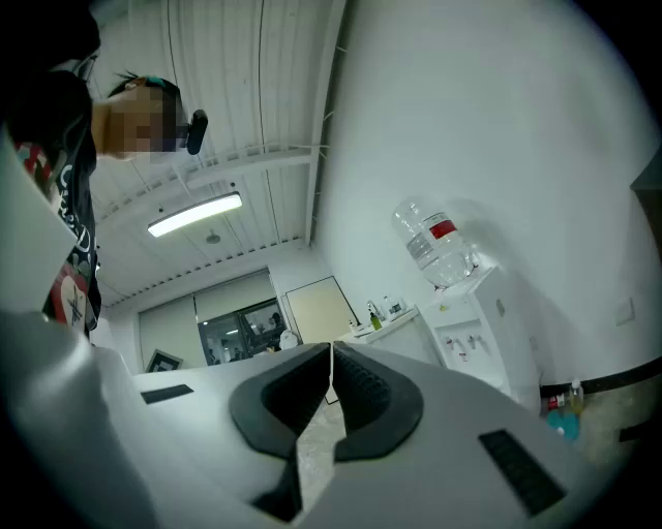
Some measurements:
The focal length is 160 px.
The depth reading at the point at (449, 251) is 0.5 m.
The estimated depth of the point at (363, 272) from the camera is 1.7 m.
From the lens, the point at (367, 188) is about 1.2 m away.
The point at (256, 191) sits 1.9 m from the camera.
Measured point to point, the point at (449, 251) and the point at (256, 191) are 2.2 m apart.
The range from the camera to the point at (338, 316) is 2.4 m.
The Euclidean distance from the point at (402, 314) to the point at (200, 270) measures 3.6 m.
